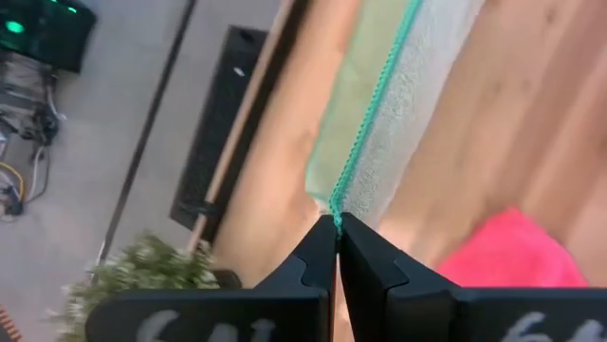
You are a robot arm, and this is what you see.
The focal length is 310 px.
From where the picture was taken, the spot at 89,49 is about 219.4 cm away.
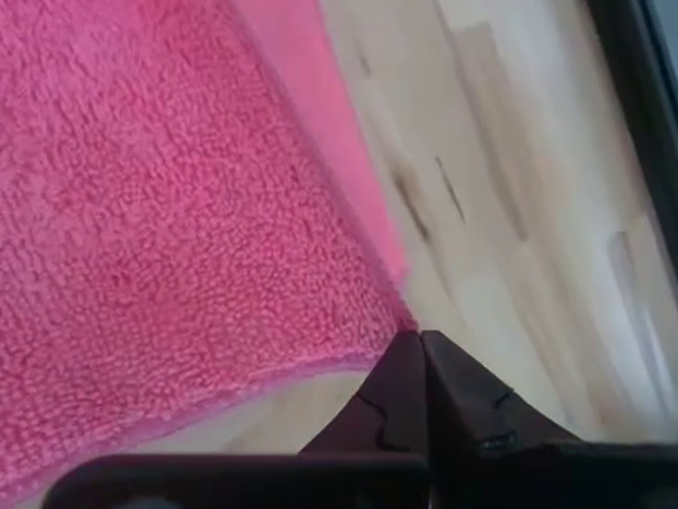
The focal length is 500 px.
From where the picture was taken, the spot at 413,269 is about 18.8 cm away.
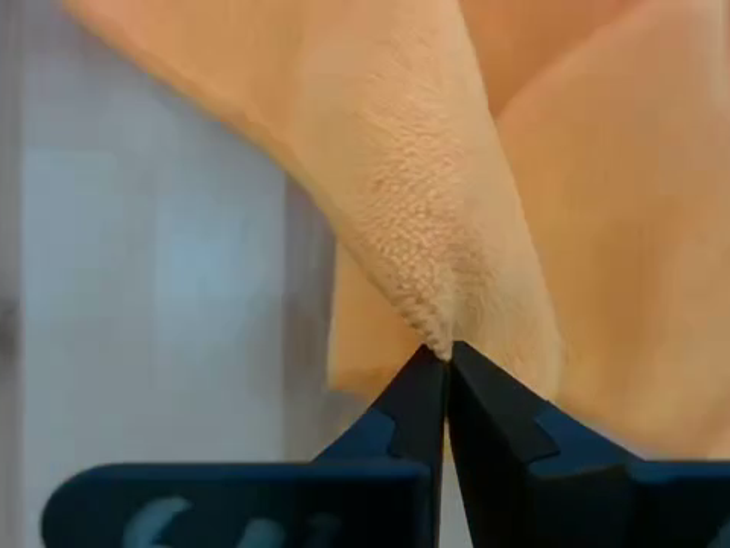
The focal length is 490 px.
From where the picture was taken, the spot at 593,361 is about 16.2 cm away.
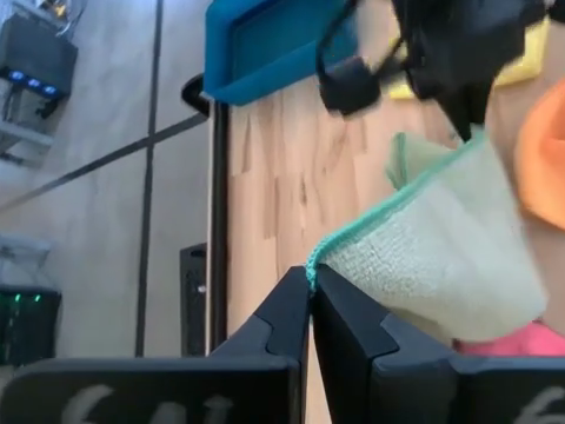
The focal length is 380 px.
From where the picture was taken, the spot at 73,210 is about 266.7 cm away.
